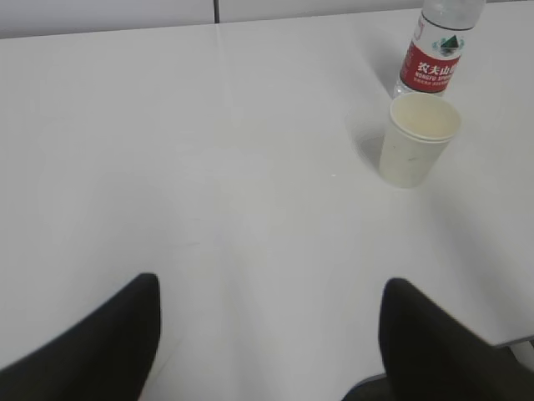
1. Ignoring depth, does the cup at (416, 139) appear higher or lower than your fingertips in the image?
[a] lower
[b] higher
[b] higher
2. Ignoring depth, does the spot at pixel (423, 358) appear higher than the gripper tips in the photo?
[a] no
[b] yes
[a] no
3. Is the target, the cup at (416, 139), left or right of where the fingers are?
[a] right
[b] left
[a] right
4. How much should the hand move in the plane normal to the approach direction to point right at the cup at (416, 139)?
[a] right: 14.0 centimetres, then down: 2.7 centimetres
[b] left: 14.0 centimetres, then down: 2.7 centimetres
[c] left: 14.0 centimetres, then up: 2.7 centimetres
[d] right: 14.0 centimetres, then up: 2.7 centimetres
[a] right: 14.0 centimetres, then down: 2.7 centimetres
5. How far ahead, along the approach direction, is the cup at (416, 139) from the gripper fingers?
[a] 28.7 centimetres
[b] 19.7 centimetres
[a] 28.7 centimetres
